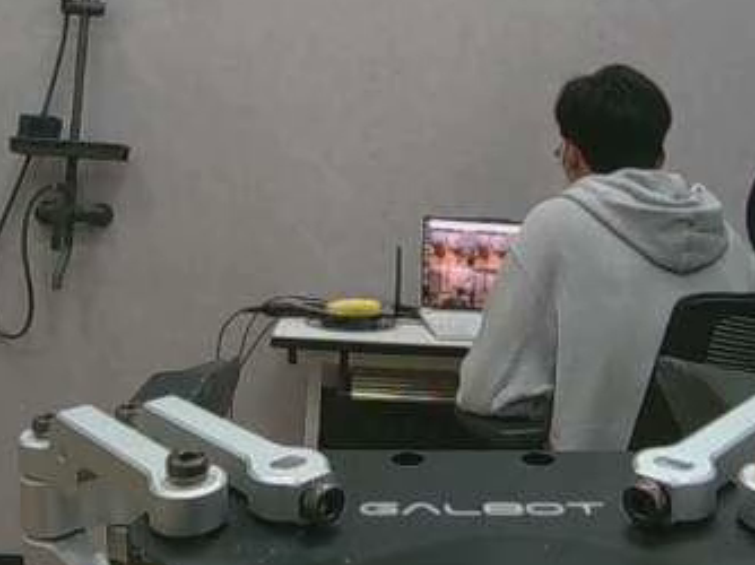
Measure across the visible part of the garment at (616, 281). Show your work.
Real span ≈ 43.8 cm
Edge pixels: (510, 412), (694, 186)
Span in the image = √((694 - 510)² + (412 - 186)²) = 291 px
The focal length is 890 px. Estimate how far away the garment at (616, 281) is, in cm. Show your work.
Distance = focal length × real span / span in the image = 890 × 43.8 / 291 = 134.0 cm
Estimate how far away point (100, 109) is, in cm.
222.0
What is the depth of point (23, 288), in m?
2.194
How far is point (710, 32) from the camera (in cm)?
229.8
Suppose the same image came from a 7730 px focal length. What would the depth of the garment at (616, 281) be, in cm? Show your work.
Distance = focal length × real span / span in the image = 7730 × 43.8 / 291 = 1163.5 cm
